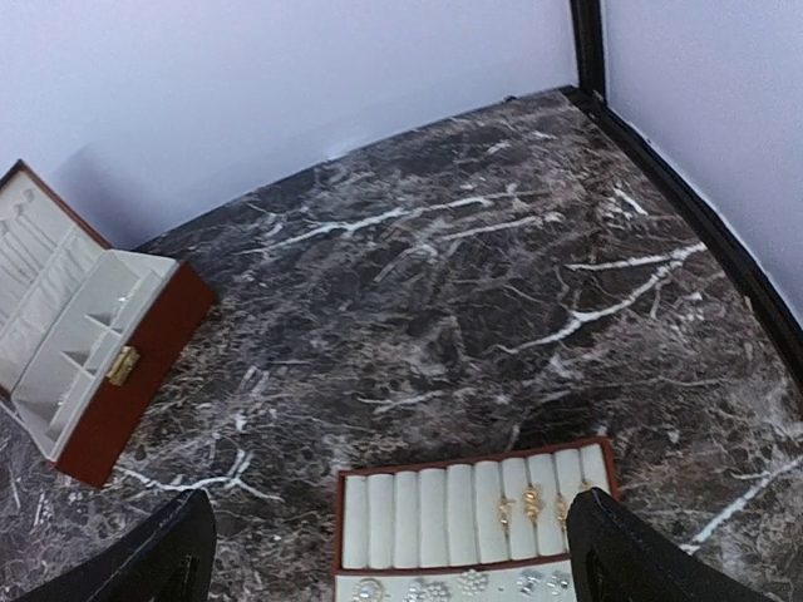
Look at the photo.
In the left-right direction, the wooden box @ [93, 391] is displaced from the claw by 25.8cm to the left.
The gripper's remaining advance to be level with the wooden box @ [93, 391] is 18.0cm.
